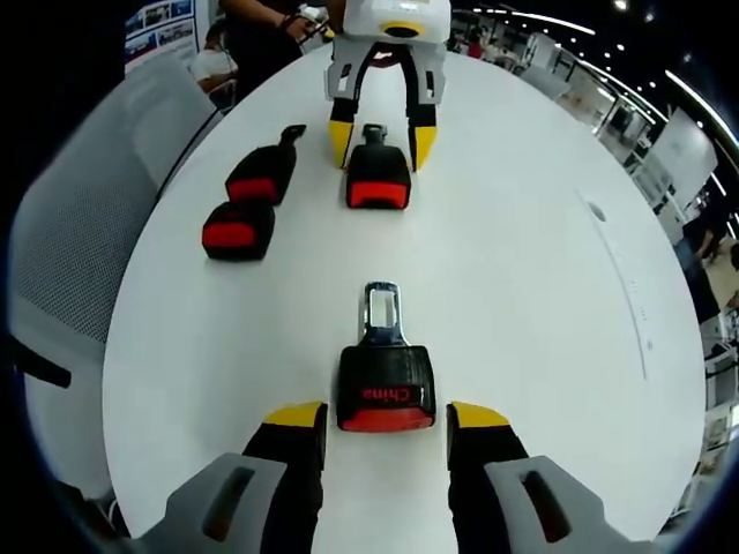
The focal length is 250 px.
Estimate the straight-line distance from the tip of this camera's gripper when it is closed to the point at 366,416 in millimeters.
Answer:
18

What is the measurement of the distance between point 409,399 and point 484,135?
0.383 meters

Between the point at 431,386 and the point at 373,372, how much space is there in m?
0.030

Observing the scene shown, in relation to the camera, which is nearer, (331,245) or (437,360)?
(437,360)

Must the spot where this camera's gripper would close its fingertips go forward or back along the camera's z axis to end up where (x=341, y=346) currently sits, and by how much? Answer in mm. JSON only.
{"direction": "forward", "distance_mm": 25}

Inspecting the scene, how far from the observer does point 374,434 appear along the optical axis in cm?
12.8

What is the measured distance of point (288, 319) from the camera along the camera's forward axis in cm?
15.4

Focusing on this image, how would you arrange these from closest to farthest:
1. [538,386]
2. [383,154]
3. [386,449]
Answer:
[386,449]
[538,386]
[383,154]

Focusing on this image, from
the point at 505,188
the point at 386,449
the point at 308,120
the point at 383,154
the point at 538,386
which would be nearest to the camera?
the point at 386,449

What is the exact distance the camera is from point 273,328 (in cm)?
15.1

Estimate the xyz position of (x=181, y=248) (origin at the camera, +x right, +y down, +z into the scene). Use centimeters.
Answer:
(-18.1, -3.4, 17.0)

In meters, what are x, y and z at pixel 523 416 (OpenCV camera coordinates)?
(0.106, 0.095, 0.137)

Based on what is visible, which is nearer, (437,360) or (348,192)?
(437,360)

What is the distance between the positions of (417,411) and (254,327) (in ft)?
0.380

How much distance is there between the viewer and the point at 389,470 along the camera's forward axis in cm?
11.8

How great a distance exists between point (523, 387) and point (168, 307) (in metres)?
0.286

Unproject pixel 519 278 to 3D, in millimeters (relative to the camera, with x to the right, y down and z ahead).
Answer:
(122, -6, 188)

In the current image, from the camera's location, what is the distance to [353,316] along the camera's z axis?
16.0cm

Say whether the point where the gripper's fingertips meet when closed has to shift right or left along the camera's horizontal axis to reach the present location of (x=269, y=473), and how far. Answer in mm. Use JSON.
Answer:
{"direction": "left", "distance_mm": 34}

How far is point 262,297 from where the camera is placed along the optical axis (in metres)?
0.159

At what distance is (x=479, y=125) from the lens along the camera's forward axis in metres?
0.325

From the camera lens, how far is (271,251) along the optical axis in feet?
0.579

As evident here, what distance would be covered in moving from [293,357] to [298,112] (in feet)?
1.151

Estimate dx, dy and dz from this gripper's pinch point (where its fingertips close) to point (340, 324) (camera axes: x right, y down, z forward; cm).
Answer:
(-2.9, -3.6, 3.1)

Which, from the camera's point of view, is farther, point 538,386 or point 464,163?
point 464,163

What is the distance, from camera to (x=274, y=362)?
14.1 centimetres

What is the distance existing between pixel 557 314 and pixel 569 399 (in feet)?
0.257
